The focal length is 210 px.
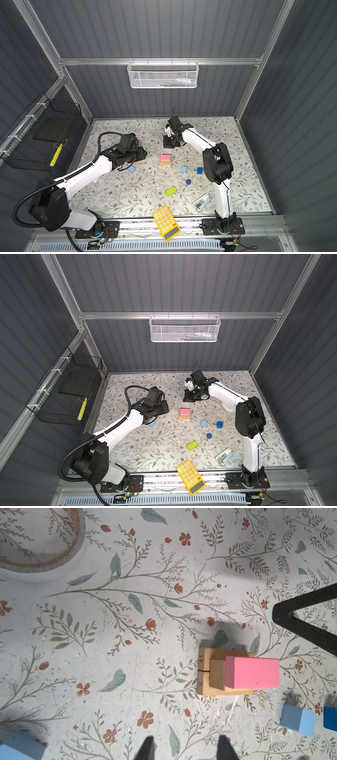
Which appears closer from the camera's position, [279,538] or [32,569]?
[32,569]

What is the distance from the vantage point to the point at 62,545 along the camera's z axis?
21.1 centimetres

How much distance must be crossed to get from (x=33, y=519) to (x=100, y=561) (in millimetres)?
65

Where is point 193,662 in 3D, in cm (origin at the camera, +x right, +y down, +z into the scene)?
(3.0, 3.1, 25.1)

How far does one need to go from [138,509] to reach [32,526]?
10.6cm

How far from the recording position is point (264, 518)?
312 millimetres

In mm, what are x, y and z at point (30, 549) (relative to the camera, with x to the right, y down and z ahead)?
(-124, -72, 201)

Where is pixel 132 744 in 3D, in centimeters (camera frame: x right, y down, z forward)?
(-3.5, 10.3, 22.0)

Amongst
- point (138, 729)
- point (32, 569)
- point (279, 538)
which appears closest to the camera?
point (32, 569)

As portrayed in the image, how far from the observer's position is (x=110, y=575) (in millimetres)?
225

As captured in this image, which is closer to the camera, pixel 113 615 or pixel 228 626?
pixel 113 615

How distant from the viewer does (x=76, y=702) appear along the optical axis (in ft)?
0.674

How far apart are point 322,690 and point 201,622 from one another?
24.3 centimetres

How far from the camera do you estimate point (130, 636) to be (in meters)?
0.227

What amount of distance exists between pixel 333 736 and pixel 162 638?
32.7 cm

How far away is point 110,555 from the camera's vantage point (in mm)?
226

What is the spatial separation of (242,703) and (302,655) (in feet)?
0.437

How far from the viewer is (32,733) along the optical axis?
19.2 cm

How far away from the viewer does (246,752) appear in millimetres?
267

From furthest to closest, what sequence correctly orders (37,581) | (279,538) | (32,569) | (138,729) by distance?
(279,538), (138,729), (37,581), (32,569)

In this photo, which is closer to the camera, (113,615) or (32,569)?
(32,569)

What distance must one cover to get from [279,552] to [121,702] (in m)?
0.304

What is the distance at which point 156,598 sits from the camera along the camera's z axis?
0.241 metres
